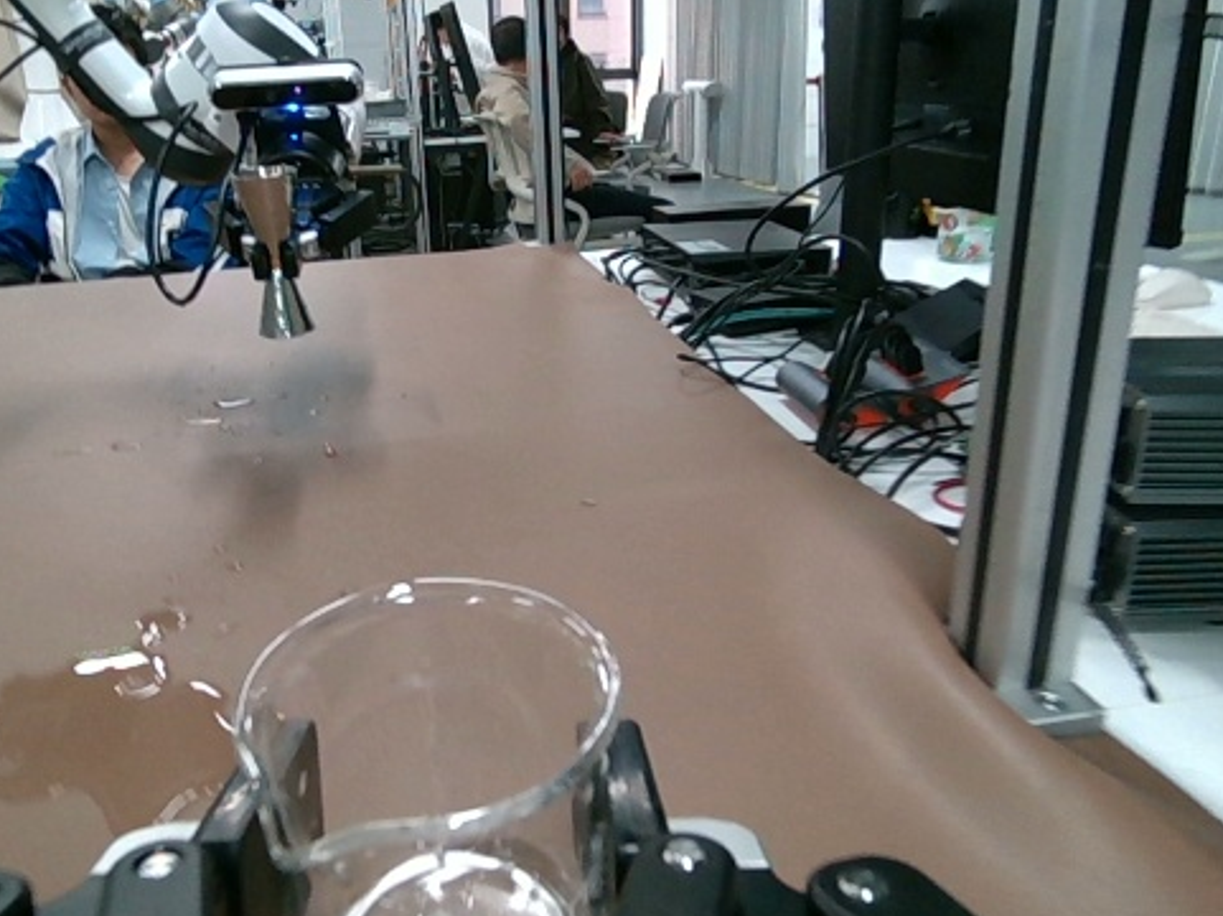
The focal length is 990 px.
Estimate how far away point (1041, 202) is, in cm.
36.2
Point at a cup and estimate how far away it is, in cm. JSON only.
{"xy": [446, 846], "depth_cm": 13.6}
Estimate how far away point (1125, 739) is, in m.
0.42
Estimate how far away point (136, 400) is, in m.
0.90
